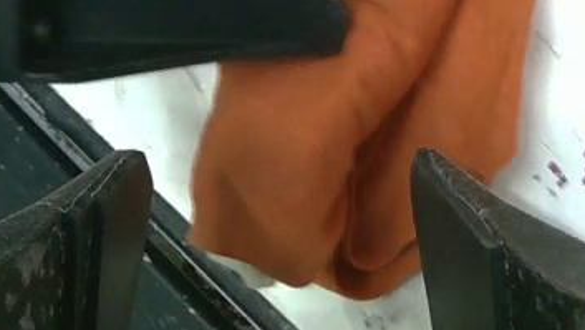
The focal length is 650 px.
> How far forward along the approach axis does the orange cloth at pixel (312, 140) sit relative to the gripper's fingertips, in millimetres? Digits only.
13
